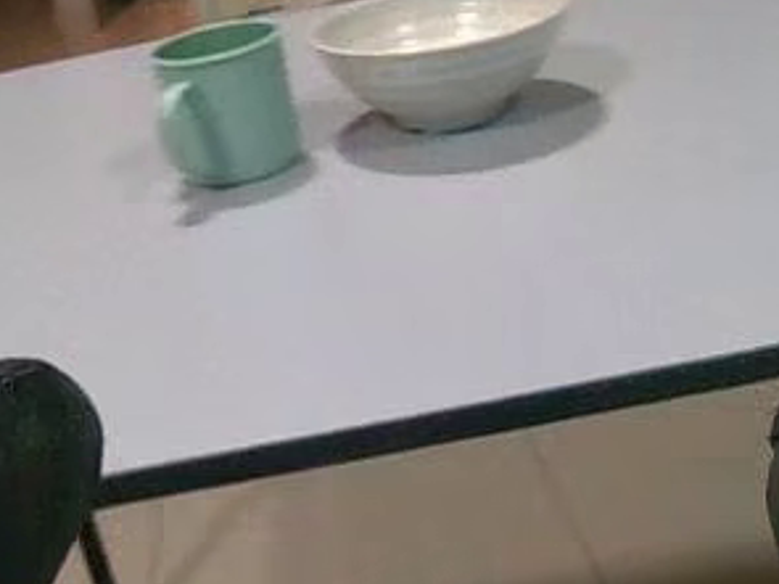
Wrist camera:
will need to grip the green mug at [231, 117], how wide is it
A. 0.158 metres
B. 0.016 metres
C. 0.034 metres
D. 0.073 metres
D.
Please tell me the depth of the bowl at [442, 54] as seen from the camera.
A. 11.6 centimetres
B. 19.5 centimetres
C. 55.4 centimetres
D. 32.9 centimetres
C.
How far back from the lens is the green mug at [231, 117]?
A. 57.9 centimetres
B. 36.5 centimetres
A.
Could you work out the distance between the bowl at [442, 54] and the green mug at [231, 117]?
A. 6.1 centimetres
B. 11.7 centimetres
B.
